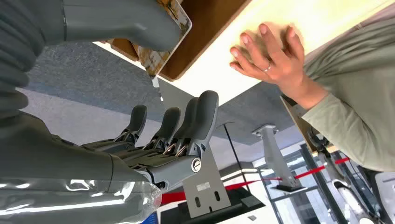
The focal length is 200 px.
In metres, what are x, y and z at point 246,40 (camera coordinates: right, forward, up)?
(0.088, 0.355, 0.131)

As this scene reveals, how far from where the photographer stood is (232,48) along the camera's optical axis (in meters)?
0.384

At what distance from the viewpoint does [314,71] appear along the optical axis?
80.9 cm

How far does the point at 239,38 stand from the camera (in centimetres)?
37.1

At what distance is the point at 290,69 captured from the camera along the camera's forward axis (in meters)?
0.398

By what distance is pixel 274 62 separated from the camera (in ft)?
1.277

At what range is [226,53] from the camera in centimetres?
40.1

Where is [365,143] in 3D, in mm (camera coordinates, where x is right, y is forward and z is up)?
(507, 599, -87)

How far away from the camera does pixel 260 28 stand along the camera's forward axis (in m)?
0.347

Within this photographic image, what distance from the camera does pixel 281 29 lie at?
37.5 cm

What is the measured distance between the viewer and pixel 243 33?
355mm

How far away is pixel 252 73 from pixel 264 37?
0.079 m

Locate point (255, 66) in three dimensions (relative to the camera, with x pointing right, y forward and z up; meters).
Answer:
(0.117, 0.400, 0.096)
